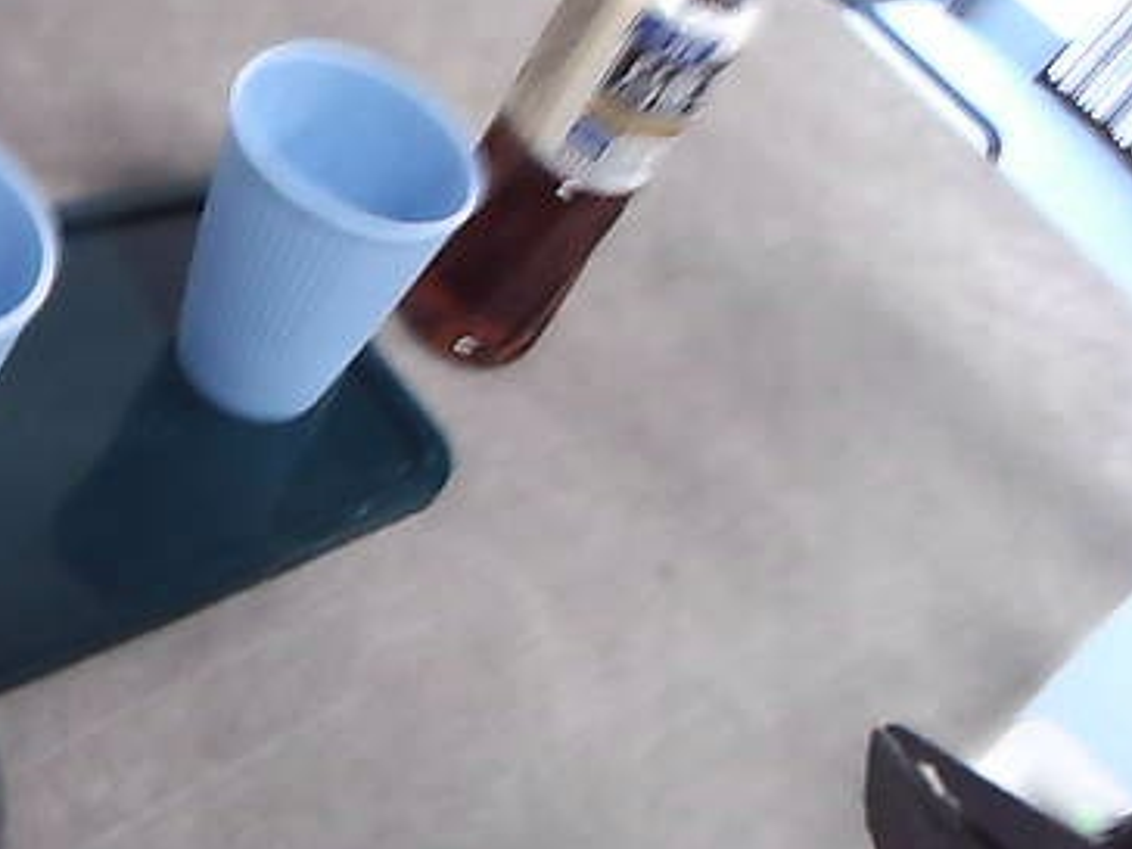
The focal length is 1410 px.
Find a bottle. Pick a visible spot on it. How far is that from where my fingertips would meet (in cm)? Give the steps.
Where the fingertips would meet: pixel (451, 776), depth ≈ 12.3 cm
Bottle: pixel (648, 23), depth ≈ 46.2 cm
Forward = object depth − fingertip depth = 46.2 − 12.3 = 33.9 cm
Right of the fingertips ≈ 6.7 cm
Down from the fingertips ≈ -16.5 cm
Distance = √(forward² + right² + down²) = √(33.9² + 6.7² + (-16.5)²) = 38.3 cm
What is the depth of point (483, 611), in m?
0.501
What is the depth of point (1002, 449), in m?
0.727
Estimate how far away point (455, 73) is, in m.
0.724
